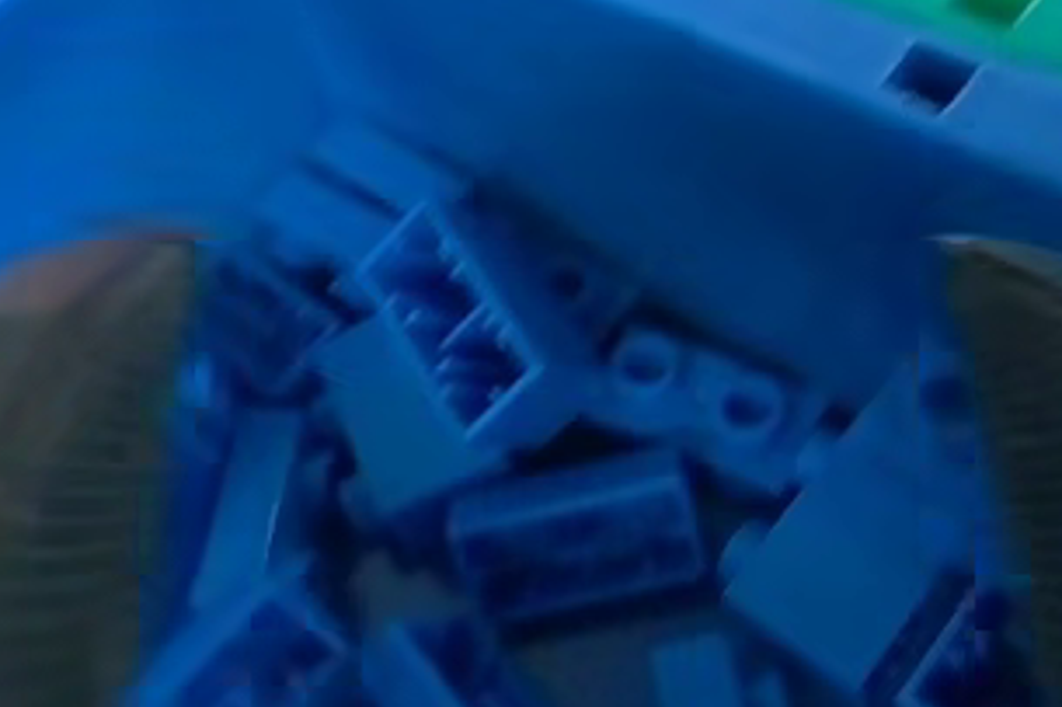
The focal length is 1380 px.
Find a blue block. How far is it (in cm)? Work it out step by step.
Location: (586, 534)
Edges: (455, 564), (694, 513)
Size in the image = sqrt((694 - 455)^2 + (564 - 513)^2) = 244 px
Real size: about 3.5 cm
Depth = focal length * real size / size in the image = 1380 * 3.5 / 244 = 19.8 cm
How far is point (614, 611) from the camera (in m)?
0.194
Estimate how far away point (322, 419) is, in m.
0.217
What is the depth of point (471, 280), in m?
0.211
